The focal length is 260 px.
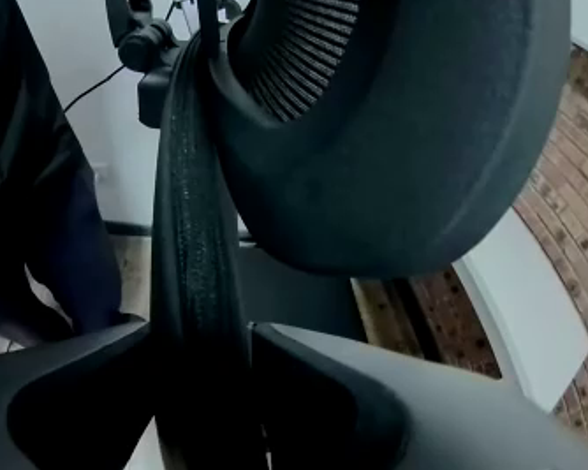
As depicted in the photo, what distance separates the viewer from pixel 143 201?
92.9 centimetres

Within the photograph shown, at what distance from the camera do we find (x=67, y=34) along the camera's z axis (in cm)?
41.9

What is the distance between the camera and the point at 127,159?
770 millimetres

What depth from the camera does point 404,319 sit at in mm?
1522

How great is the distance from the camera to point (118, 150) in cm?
73.5

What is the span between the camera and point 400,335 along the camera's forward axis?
144.8 cm

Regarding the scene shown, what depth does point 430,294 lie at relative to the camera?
144.1 cm
